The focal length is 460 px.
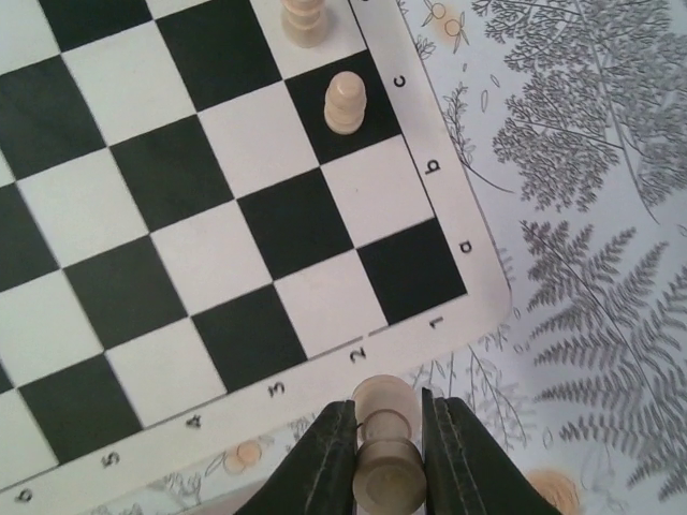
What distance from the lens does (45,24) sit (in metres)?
0.187

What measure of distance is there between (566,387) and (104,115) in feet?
0.750

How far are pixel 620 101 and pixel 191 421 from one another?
0.233 m

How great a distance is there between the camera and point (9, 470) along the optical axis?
20.1 centimetres

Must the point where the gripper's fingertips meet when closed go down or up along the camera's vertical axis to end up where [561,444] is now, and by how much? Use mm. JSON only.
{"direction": "down", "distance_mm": 53}

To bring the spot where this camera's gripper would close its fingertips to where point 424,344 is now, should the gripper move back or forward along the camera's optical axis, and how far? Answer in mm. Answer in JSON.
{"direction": "forward", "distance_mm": 105}

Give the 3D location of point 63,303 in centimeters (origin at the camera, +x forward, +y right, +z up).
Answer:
(19.6, -11.2, -1.8)

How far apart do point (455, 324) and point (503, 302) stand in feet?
0.079

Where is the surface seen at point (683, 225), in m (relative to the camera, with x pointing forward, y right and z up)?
(0.198, 0.158, 0.015)

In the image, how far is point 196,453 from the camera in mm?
201

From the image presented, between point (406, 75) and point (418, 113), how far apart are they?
0.053 feet

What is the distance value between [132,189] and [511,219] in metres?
0.158

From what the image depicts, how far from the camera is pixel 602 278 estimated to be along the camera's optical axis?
0.200 m

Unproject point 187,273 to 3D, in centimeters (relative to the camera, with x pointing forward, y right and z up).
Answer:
(19.6, -6.3, -0.6)

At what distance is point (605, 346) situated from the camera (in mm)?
202

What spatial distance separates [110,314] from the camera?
19.6 centimetres

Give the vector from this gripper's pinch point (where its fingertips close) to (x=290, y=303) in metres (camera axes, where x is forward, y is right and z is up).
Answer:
(0.103, -0.033, 0.016)

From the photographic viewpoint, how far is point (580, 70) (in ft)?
0.630

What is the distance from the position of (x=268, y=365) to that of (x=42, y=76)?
0.468 ft

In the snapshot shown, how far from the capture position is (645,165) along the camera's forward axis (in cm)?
19.6

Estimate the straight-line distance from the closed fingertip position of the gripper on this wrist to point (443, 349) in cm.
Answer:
11.1

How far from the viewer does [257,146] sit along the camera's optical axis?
0.630 feet
